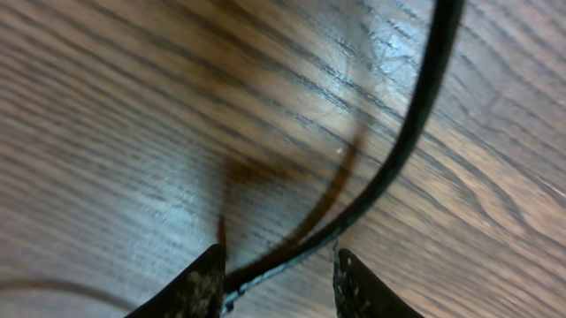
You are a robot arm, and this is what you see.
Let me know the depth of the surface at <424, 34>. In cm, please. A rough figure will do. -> 7 cm.
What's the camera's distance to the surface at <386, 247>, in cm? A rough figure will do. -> 10 cm.
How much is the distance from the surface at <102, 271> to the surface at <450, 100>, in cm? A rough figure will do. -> 13 cm.
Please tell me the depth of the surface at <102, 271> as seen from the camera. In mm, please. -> 101 mm.
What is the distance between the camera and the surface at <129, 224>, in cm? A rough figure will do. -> 9 cm.
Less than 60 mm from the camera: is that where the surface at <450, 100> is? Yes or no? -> No.
